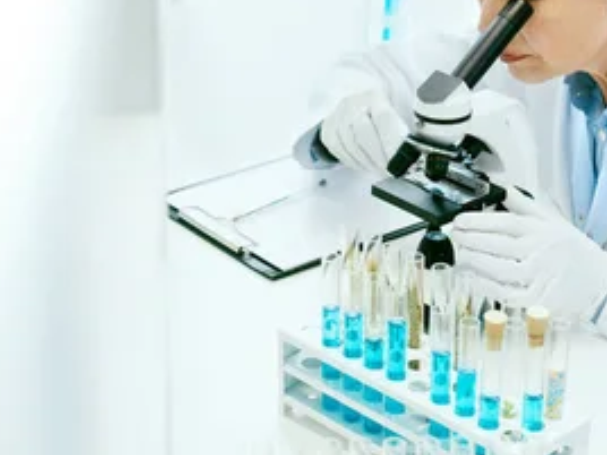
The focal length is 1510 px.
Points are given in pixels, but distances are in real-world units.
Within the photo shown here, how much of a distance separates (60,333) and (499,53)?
142 centimetres

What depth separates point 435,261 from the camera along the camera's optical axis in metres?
1.98

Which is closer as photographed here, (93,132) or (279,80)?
(93,132)

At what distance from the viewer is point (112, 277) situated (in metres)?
1.13

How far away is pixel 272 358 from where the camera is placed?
1940 millimetres

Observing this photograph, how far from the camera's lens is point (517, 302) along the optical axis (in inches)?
75.9

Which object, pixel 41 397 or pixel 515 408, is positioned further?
pixel 515 408

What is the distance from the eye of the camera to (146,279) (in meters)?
1.63

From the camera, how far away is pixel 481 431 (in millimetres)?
1587

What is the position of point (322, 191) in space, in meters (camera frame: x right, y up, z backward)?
(0.03, 0.06, -2.35)

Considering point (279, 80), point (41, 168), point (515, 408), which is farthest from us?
point (279, 80)

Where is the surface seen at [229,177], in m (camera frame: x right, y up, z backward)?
(-0.12, 0.08, -2.38)

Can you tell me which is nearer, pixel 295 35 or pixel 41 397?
pixel 41 397

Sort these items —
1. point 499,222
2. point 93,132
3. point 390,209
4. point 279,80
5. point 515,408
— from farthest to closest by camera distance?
point 279,80
point 390,209
point 499,222
point 515,408
point 93,132

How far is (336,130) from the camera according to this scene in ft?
7.51

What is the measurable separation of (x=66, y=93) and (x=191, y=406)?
1.15 metres

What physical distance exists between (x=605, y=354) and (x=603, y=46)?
1.46 feet

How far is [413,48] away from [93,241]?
1622 millimetres

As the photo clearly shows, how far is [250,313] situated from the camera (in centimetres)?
204

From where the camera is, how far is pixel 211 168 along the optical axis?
2.45m

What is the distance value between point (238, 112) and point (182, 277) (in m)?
0.58

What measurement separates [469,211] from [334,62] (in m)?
0.68

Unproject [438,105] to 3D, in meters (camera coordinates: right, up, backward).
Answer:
(0.18, 0.16, -1.98)
